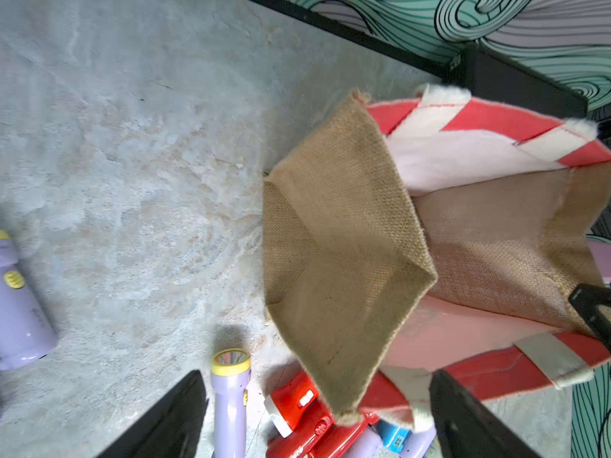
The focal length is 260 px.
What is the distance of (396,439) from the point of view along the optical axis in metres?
0.355

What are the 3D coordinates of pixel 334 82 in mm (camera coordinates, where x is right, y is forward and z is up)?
(44, 388, 206)

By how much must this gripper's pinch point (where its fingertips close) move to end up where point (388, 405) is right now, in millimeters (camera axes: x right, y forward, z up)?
(41, 41, -37)

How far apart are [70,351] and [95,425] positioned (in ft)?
0.269

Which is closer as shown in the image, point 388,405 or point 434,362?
point 388,405

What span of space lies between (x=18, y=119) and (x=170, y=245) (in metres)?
0.189

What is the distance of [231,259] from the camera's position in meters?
0.335

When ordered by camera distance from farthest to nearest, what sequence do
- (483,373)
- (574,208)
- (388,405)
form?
(574,208) → (483,373) → (388,405)

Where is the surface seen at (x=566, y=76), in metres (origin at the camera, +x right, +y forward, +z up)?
(0.494, 0.467, 0.269)

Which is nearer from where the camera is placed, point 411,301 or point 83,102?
point 411,301

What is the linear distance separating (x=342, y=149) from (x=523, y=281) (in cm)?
21.7

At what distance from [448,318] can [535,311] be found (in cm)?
7.5

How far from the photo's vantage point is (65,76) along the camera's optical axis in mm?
296

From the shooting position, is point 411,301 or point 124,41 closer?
point 411,301

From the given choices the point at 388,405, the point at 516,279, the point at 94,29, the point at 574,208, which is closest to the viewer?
the point at 388,405

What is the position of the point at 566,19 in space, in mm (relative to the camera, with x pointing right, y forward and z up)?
(391, 372, 293)

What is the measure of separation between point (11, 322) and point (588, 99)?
90.3 cm

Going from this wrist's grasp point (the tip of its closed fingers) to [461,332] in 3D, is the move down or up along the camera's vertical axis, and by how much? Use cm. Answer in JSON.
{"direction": "down", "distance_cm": 3.9}

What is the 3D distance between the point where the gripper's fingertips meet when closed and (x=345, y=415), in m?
0.055

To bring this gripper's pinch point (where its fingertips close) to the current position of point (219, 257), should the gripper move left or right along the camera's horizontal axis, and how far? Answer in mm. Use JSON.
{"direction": "left", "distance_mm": 113}

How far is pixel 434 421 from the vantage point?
0.087 m

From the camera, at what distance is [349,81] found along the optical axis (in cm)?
39.5

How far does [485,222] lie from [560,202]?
0.209 feet

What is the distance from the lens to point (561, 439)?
19.64 inches

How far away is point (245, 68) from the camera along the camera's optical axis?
0.351m

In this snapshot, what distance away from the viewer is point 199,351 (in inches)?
12.59

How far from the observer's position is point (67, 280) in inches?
11.32
